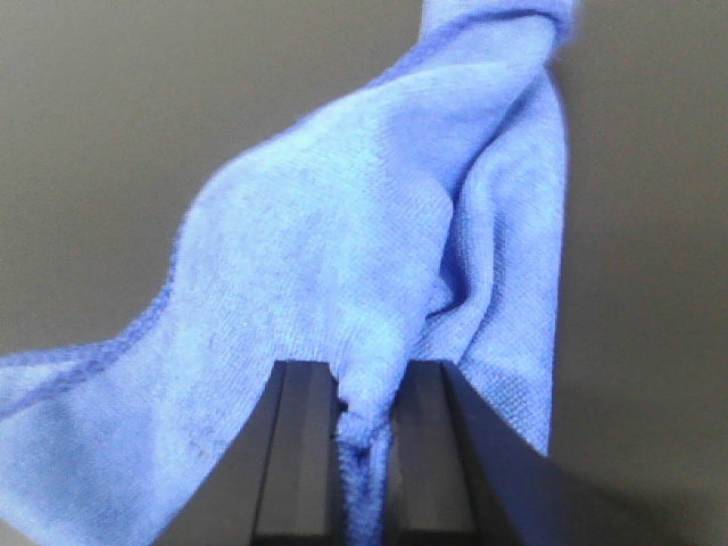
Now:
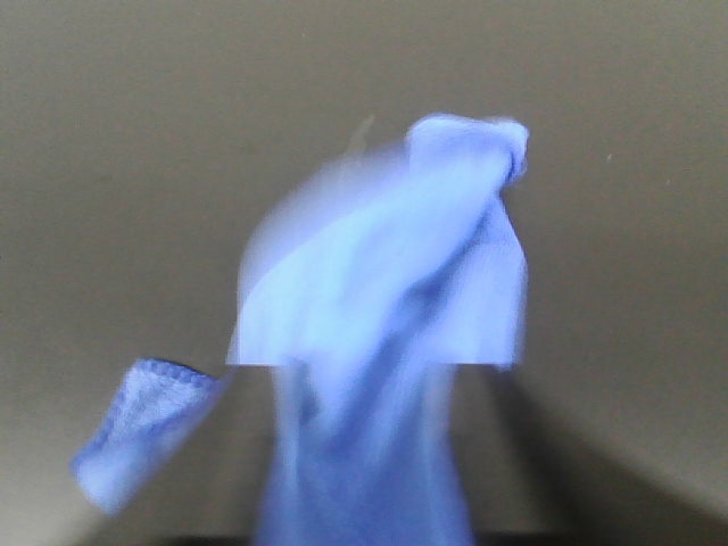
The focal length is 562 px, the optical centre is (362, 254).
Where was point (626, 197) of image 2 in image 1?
out of view
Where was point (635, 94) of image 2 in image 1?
out of view
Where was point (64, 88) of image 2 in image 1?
[319, 26]
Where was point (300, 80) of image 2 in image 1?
out of view
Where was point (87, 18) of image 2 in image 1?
out of view
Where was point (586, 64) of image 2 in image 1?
out of view
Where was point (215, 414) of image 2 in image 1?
on the gripper
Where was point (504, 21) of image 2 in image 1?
out of view
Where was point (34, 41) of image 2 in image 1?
out of view
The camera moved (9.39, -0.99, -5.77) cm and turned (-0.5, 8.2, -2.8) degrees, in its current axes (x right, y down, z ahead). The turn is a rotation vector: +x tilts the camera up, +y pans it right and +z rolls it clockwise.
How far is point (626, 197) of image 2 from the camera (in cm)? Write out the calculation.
Same point in image 1: out of view, so can't triangulate
Estimated depth ≈ 23.2 cm
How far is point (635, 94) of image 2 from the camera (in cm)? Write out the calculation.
Same point in image 1: out of view, so can't triangulate
Estimated depth ≈ 25.3 cm
